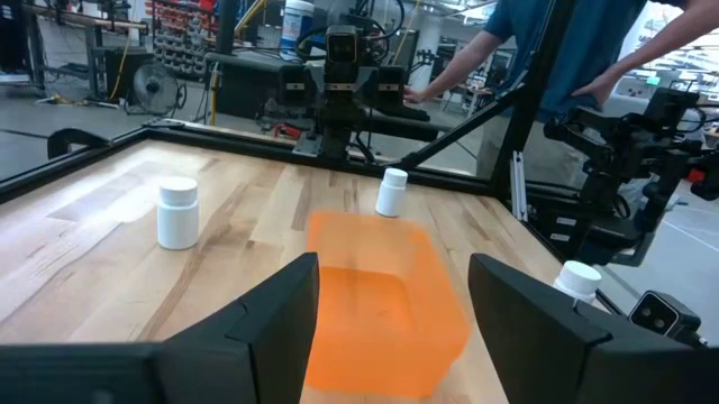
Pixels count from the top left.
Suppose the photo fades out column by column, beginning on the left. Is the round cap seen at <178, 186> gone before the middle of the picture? yes
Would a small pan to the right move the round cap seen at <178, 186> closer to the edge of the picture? yes
